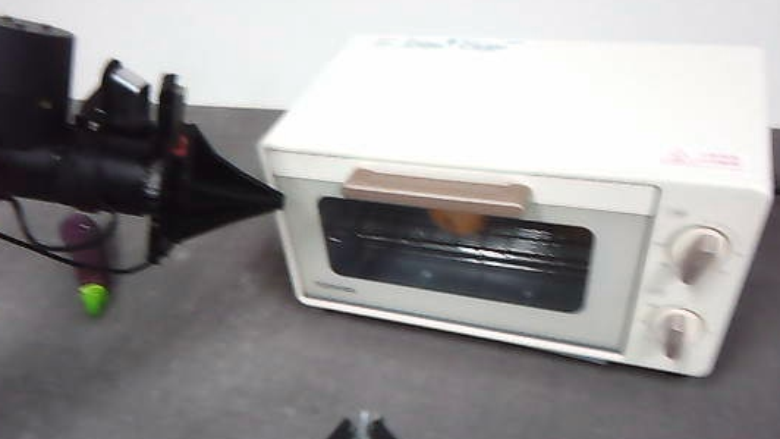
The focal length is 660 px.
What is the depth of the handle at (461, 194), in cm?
46.7
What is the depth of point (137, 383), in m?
0.619
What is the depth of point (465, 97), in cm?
52.4
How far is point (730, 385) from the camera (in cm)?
54.4
